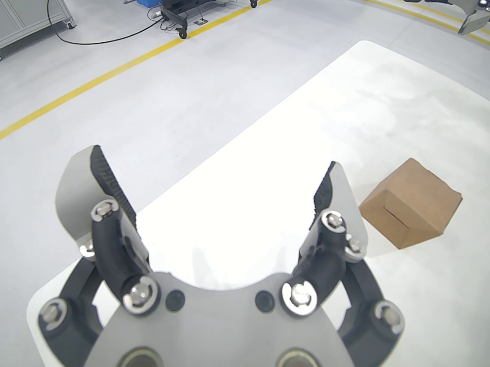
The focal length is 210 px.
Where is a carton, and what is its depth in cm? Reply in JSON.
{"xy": [411, 204], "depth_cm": 25.2}
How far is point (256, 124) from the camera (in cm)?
44.0
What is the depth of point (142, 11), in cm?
238.6
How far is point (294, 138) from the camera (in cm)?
41.8
